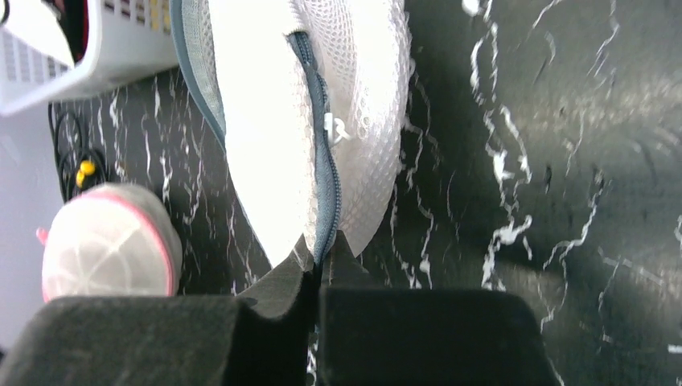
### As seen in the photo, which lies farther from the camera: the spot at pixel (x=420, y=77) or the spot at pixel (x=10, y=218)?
spot at pixel (x=10, y=218)

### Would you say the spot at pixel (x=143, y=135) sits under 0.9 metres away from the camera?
yes

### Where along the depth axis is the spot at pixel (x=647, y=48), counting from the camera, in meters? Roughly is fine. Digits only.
0.16

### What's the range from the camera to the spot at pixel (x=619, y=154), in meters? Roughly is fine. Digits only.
0.17

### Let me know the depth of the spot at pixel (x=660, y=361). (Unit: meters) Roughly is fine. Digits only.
0.16

